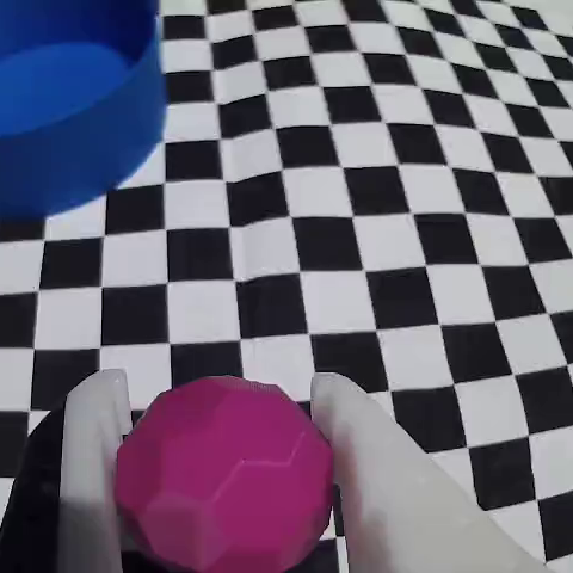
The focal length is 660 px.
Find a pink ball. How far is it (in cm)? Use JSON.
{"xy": [223, 484], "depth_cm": 8.1}
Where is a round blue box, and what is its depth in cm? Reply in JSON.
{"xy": [30, 100], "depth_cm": 23.8}
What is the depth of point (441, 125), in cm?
23.1
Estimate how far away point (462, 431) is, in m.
0.171
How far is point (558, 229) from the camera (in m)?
0.212
